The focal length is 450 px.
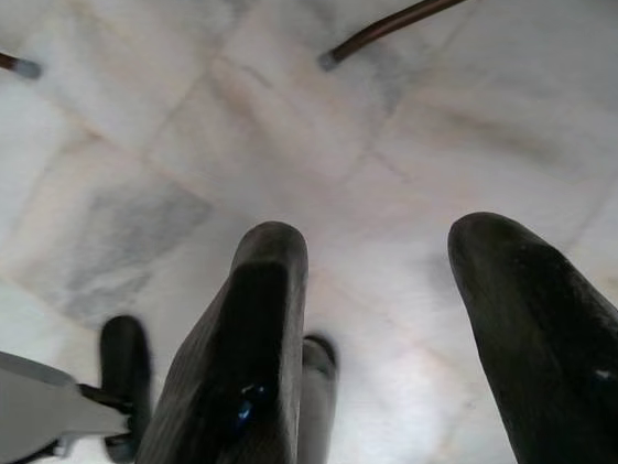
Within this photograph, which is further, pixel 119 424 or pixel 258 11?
pixel 258 11

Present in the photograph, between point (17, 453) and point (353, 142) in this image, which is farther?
point (353, 142)

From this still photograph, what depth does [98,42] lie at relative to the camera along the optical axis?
71.7 cm

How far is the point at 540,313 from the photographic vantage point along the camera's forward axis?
0.208 ft

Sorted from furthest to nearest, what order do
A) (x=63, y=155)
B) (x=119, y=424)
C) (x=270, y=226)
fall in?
(x=63, y=155), (x=119, y=424), (x=270, y=226)

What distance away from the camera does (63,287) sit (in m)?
0.671

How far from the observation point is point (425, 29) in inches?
26.37

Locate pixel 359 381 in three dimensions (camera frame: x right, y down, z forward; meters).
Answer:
(0.070, 0.207, 0.622)

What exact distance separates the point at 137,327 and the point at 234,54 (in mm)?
430

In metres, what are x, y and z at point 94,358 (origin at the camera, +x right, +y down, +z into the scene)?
(-0.309, 0.182, 0.658)

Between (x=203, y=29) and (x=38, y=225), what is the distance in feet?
1.287

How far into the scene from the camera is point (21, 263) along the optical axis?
680mm

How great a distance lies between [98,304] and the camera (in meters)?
0.664

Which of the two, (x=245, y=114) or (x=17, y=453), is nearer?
(x=17, y=453)

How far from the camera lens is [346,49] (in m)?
0.633

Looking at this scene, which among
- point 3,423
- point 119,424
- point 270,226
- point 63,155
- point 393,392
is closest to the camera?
point 270,226

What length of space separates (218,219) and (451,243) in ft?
1.923

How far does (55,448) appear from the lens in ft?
1.409

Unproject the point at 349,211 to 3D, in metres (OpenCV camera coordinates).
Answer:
(0.059, -0.030, 0.646)

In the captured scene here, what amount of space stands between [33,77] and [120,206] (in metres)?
0.257

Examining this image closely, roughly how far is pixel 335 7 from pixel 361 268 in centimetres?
40.7

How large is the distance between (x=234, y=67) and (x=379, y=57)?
0.224 metres

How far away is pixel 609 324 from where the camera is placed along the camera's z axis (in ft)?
0.197
